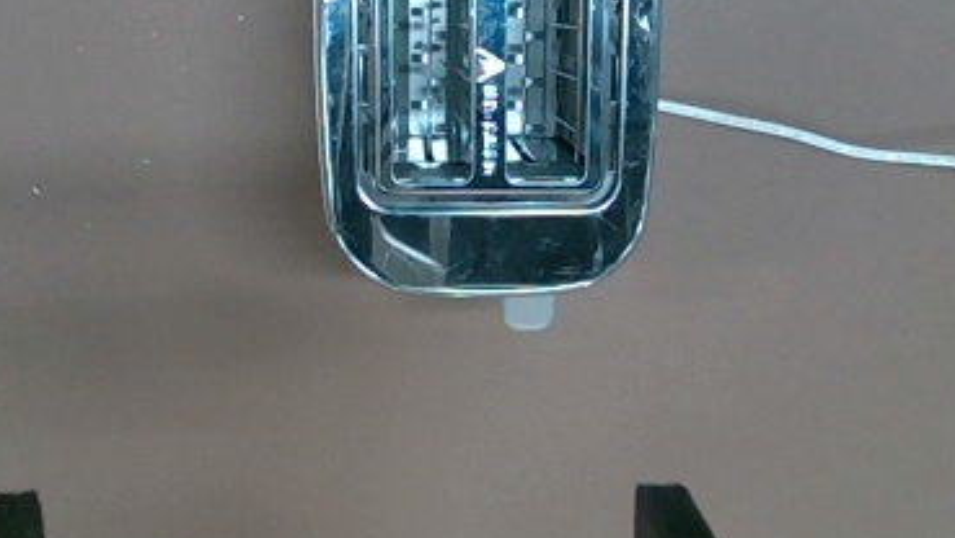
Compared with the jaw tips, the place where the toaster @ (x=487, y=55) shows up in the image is higher.
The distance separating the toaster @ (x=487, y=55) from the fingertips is 30.6 cm.
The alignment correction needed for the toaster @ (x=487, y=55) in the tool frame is 5.0 cm right and 6.4 cm up.
